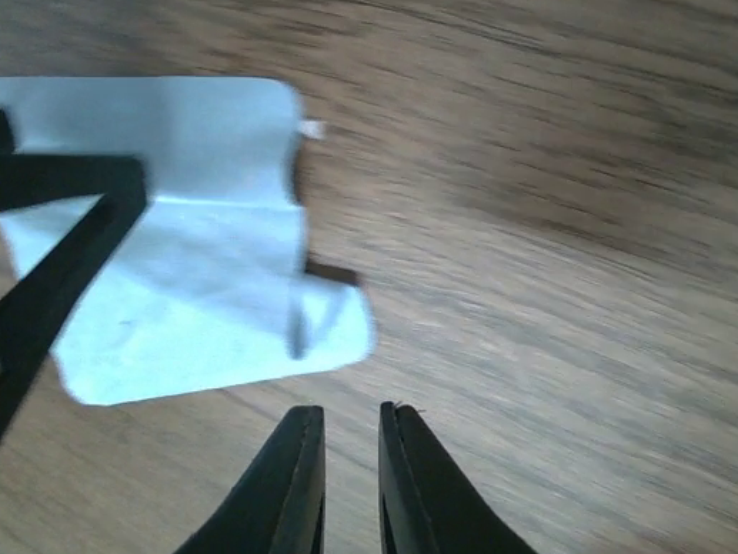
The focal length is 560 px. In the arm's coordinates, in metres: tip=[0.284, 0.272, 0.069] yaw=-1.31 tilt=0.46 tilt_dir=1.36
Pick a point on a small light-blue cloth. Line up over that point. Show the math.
Small light-blue cloth: pixel (206, 303)
Where the gripper would land: (438, 321)
Error right in the image ≈ -0.075 m
Error up in the image ≈ -0.006 m (as if seen from straight overhead; perspective puts the point's pixel above the landing spot)
Image right, in the arm's axes = (cos(yaw), sin(yaw)) = (cos(-1.31), sin(-1.31)) = (0.258, -0.966)
Image up, in the arm's axes = (-sin(yaw), cos(yaw)) = (0.966, 0.258)
Move = error right × image right + error up × image up = -0.075 × (0.258, -0.966) + (-0.006) × (0.966, 0.258) = (-0.025, 0.071) m
Target = tip + move = (0.284, 0.272) + (-0.025, 0.071) = (0.259, 0.343) m
Length of the move = √((-0.025)² + 0.071²) = 0.075 m
Lined up to begin with (within 0.02 m)? 0.075 ≥ 0.02, so no
